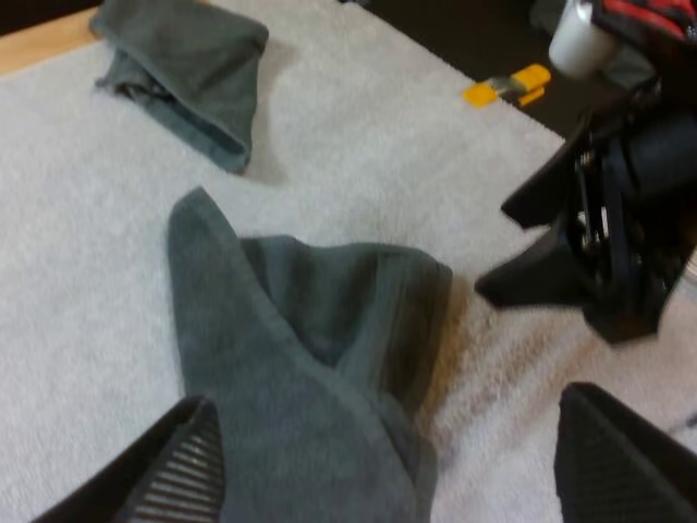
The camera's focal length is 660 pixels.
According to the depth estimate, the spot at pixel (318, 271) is 0.496 metres from the camera.
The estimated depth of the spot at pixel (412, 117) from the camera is 0.660 metres.
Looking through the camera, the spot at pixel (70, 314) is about 0.452 metres away.
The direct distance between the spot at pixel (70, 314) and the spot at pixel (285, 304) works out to 0.145 metres.
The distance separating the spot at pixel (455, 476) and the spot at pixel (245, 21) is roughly 0.492 metres.
